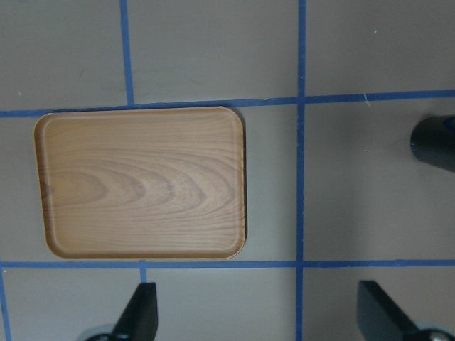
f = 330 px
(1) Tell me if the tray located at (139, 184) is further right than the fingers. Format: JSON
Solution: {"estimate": false}
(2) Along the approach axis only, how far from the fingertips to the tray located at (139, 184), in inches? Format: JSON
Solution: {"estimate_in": 13.0}
